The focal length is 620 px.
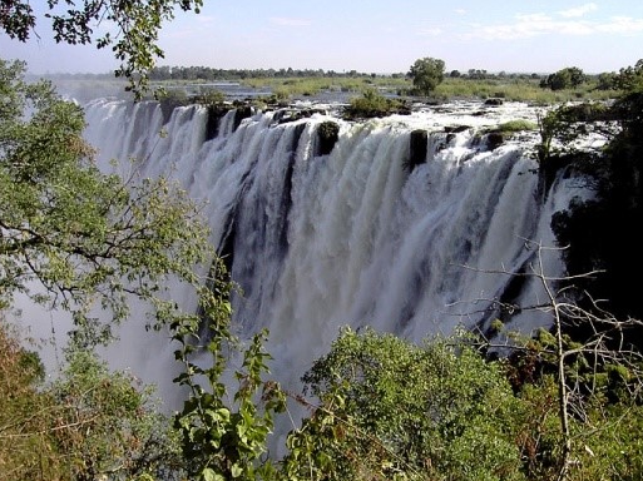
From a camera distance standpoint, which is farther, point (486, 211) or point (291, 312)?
point (291, 312)

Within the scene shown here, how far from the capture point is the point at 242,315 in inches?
778

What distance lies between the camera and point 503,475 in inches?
225

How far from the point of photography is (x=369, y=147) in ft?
57.7

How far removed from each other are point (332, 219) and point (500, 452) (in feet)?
40.0

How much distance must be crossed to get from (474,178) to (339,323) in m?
5.78

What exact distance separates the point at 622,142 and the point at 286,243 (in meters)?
10.6

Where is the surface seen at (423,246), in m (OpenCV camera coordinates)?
(2.39, 0.13, 14.56)

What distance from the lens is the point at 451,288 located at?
13.9 m

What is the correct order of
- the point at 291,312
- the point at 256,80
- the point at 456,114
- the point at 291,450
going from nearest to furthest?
the point at 291,450 → the point at 291,312 → the point at 456,114 → the point at 256,80

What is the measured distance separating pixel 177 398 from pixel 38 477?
13944mm

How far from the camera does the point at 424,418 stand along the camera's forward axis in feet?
22.8

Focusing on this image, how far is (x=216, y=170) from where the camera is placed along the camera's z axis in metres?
23.7

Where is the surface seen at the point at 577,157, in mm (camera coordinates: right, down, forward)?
(5191, -1692, 12561)

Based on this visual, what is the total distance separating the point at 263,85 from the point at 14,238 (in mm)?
54019

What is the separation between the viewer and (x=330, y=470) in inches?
155

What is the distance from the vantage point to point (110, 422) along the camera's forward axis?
26.3ft

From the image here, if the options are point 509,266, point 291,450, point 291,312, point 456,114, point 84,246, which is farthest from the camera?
point 456,114

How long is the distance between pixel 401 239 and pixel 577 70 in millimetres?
27779

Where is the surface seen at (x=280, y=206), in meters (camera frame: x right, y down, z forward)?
(-1.33, -1.11, 19.99)

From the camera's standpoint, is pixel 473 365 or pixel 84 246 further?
pixel 84 246

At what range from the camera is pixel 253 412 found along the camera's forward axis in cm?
269
